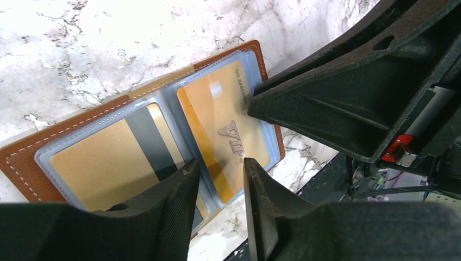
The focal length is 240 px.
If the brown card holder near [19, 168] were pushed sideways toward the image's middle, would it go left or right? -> right
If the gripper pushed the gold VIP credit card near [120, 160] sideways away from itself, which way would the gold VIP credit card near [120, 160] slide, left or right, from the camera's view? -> left
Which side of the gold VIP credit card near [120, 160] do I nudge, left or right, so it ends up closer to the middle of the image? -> left
